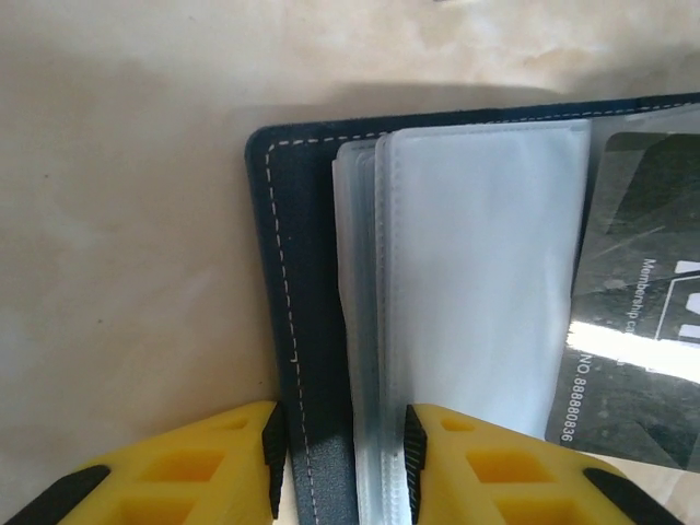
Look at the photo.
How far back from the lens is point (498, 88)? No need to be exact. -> roughly 100 millimetres
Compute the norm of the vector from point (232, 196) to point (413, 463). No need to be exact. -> roughly 63 millimetres
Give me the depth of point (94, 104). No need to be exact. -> roughly 67 millimetres
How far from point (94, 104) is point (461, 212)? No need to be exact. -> roughly 67 millimetres
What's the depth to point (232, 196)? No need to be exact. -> roughly 79 millimetres
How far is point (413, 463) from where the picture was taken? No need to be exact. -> roughly 86 millimetres
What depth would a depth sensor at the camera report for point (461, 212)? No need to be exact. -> roughly 86 millimetres
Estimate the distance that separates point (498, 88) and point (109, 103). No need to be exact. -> roughly 81 millimetres
